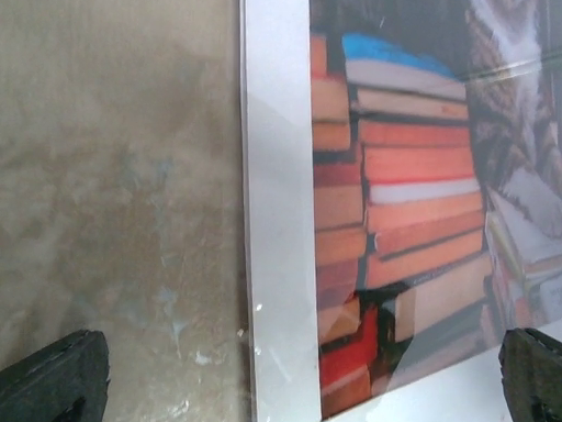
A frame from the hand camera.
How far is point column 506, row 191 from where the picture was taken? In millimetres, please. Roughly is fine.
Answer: 222
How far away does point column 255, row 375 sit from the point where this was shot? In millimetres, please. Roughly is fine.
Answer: 126
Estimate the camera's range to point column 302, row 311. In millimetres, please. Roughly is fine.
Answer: 136
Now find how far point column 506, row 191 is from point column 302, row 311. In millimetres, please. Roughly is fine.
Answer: 148
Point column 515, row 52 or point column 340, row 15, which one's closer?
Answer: point column 340, row 15
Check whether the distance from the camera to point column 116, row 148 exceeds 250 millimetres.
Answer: No.
